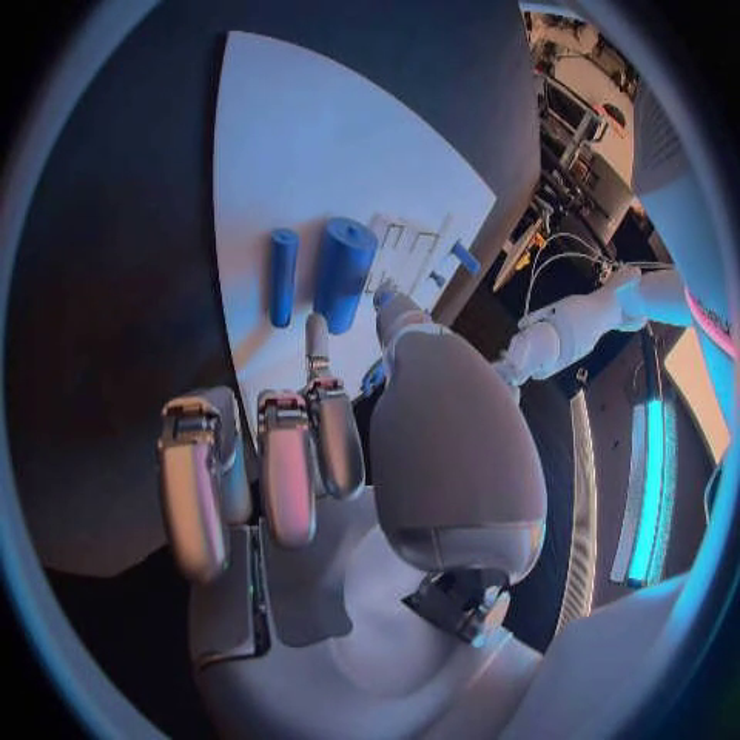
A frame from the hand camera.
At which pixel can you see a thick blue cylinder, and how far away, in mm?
(344,273), 118 millimetres

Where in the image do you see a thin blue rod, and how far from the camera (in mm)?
(284,276), 103 millimetres

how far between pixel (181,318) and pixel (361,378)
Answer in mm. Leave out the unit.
312

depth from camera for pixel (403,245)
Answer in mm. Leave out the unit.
163

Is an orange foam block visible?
No.

